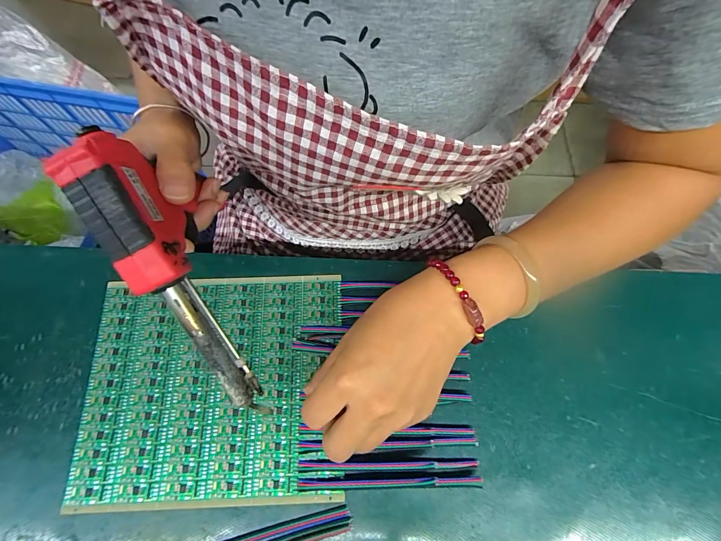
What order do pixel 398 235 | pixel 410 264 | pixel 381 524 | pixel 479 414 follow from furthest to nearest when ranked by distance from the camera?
1. pixel 398 235
2. pixel 410 264
3. pixel 479 414
4. pixel 381 524

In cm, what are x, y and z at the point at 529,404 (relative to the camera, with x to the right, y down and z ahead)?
(12.9, 10.2, 25.9)

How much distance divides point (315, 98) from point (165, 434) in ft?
0.830

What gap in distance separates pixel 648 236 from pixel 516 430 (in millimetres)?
170

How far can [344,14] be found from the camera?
0.162m

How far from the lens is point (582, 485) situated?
24.4 centimetres

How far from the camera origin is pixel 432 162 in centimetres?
19.1

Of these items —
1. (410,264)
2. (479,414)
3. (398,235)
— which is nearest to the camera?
(479,414)

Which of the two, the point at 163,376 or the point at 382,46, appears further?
the point at 163,376

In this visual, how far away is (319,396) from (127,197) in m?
0.150

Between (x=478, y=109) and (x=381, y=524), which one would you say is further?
(x=381, y=524)

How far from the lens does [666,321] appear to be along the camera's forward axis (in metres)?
0.280

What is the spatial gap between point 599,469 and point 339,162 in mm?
285

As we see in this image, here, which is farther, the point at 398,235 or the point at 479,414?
the point at 398,235

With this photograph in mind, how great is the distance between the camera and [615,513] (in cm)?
23.7

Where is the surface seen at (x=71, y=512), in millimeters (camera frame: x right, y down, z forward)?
(-198, 166, 232)

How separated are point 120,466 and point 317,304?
18.0cm

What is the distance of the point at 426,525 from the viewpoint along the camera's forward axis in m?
0.233

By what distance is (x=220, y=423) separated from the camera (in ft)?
0.826

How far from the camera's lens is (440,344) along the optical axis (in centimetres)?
20.8

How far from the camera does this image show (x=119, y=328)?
0.892 ft

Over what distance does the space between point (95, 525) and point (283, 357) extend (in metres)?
0.164

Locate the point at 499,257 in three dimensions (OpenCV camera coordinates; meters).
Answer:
(0.091, -0.008, 0.222)
